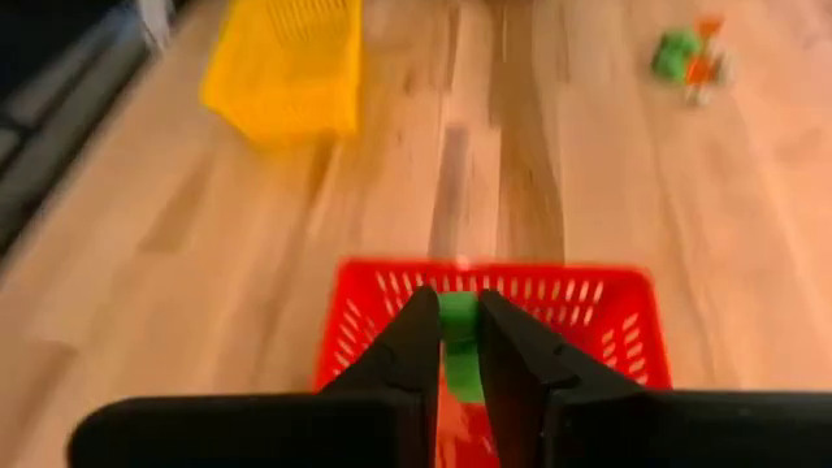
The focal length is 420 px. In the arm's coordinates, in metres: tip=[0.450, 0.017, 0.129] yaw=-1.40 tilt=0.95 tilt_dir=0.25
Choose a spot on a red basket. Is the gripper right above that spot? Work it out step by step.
Red basket: at (593, 303)
Where the gripper would land: (471, 409)
Error right in the image ≈ 0.067 m
Error up in the image ≈ 0.044 m
Image right, in the arm's axes = (cos(yaw), sin(yaw)) = (cos(-1.40), sin(-1.40)) = (0.170, -0.985)
Image up, in the arm's axes = (-sin(yaw), cos(yaw)) = (0.985, 0.170)
Move = error right · image right + error up · image up = 0.067 · (0.170, -0.985) + 0.044 · (0.985, 0.170) = (0.055, -0.059) m
Target = tip + move = (0.450, 0.017) + (0.055, -0.059) = (0.505, -0.042) m
Length of the move = √(0.055² + (-0.059)²) = 0.081 m
Lined up (within 0.02 m)? 0.081 ≥ 0.02, so no
